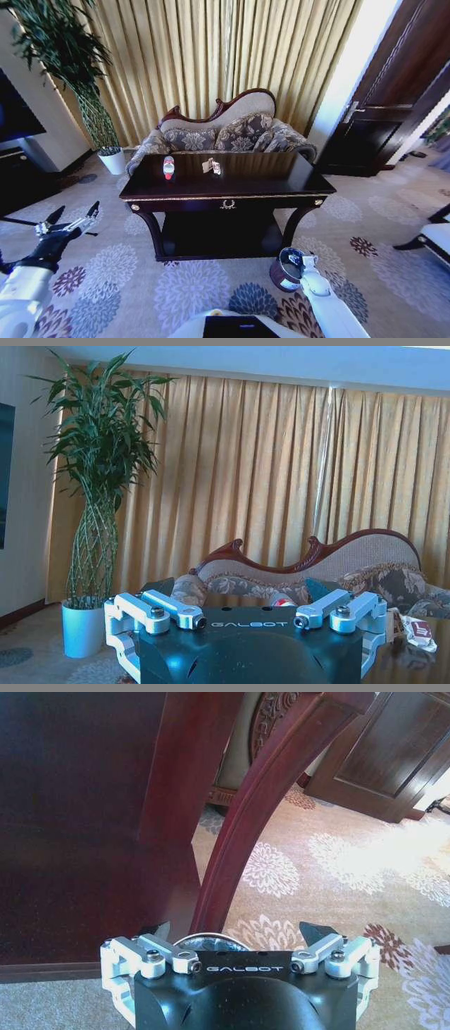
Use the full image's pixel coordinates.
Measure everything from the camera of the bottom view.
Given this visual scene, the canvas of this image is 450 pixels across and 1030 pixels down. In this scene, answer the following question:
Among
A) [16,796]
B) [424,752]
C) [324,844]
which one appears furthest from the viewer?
[424,752]

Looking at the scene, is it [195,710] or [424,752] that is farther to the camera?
[424,752]

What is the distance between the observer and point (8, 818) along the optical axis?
728 mm

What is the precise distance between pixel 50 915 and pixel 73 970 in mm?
137

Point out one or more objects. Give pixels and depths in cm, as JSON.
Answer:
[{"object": "curved table leg", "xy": [243, 825], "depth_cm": 49.5}]

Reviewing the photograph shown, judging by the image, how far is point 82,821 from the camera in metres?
0.796

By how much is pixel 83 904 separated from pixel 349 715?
66.1cm

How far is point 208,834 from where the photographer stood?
3.851ft

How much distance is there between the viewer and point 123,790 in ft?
2.516

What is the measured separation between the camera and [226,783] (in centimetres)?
117.7

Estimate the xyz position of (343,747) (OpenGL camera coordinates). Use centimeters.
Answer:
(74.9, 71.7, -175.1)

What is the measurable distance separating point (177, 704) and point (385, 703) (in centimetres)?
150.0

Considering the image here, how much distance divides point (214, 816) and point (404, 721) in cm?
134.0

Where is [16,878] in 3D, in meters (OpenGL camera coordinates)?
(-0.502, -0.041, -0.655)

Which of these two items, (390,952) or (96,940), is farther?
(390,952)

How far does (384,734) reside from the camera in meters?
1.708

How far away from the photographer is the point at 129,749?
2.287ft

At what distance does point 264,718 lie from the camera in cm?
101.6
